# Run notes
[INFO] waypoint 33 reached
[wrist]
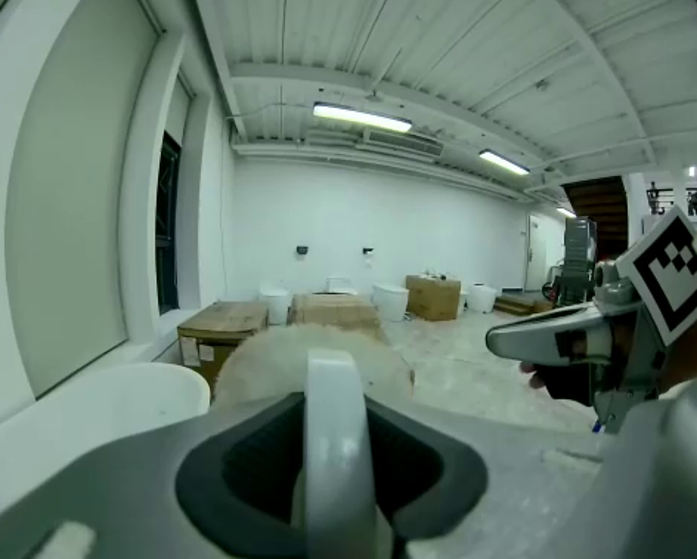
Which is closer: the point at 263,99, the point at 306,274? The point at 263,99.
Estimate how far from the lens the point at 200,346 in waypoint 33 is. 1.02 m.
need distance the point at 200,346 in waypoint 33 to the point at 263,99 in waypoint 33 2.83 m.
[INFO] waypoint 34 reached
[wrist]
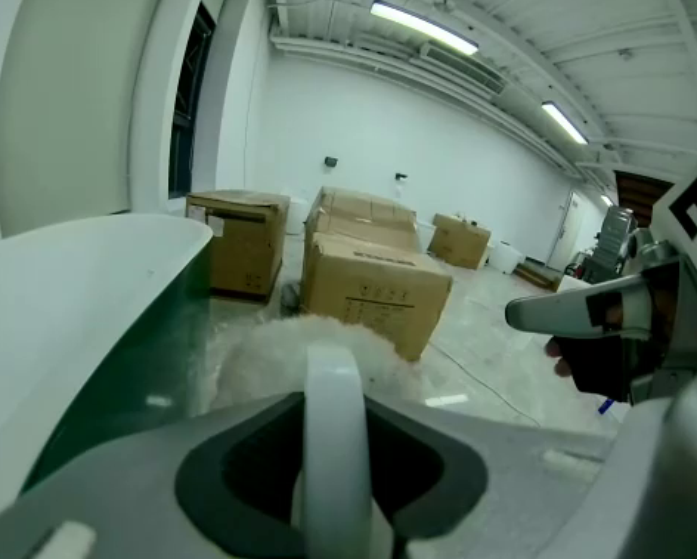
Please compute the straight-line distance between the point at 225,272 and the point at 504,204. 4.64 m.
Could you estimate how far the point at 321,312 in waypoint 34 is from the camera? 0.81 m.
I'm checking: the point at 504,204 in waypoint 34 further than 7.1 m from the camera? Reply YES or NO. NO.
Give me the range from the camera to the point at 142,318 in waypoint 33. 0.98 m.
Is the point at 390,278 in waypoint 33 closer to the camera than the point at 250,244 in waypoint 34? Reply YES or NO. NO.
